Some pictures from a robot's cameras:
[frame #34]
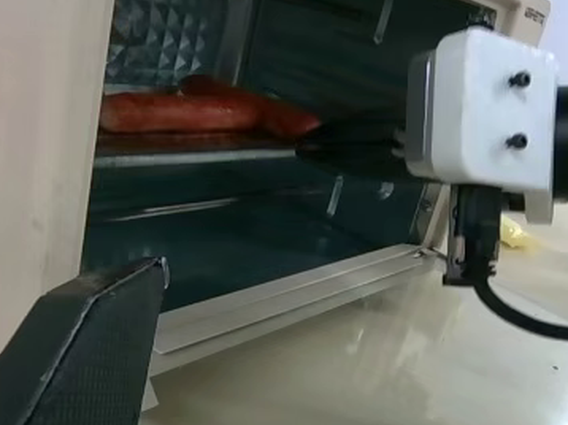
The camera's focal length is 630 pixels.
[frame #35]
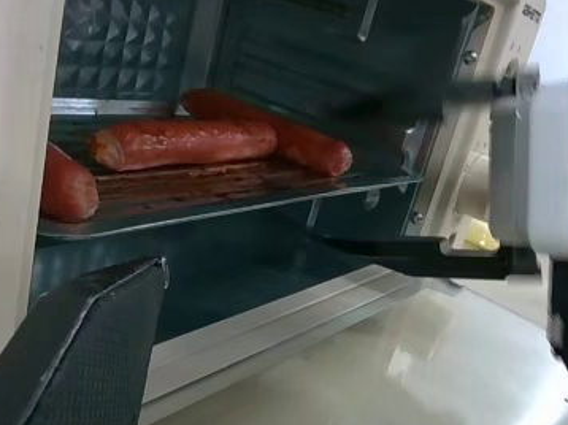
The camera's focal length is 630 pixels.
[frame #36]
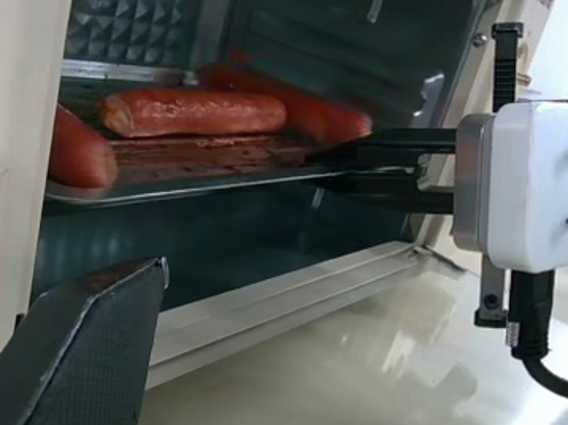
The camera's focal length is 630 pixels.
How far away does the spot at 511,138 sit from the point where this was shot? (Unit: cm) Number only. 17.4
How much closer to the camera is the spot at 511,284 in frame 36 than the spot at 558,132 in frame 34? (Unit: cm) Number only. 3.3
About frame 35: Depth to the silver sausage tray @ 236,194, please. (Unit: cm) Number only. 29.4
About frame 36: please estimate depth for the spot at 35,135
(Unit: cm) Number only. 14.8
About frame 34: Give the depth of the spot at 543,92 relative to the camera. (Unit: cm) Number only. 21.5
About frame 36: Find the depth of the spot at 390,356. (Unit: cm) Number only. 31.9
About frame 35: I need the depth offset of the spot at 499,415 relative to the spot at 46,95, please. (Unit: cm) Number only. 16.4
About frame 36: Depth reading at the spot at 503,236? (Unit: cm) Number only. 17.8
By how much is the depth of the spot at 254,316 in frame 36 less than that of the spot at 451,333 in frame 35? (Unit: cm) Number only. 12.8
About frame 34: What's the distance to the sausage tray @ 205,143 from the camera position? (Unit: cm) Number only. 31.8
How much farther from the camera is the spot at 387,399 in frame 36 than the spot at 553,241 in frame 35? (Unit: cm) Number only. 11.6
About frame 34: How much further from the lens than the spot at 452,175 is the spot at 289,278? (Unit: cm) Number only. 9.4
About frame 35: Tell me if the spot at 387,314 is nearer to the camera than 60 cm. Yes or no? Yes
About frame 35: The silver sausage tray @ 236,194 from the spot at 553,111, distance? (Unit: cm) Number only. 15.9
